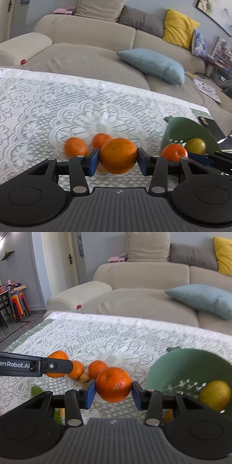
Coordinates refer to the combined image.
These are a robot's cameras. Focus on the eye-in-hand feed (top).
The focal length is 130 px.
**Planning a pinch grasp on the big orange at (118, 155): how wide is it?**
4 cm

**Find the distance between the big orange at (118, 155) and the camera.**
13 cm

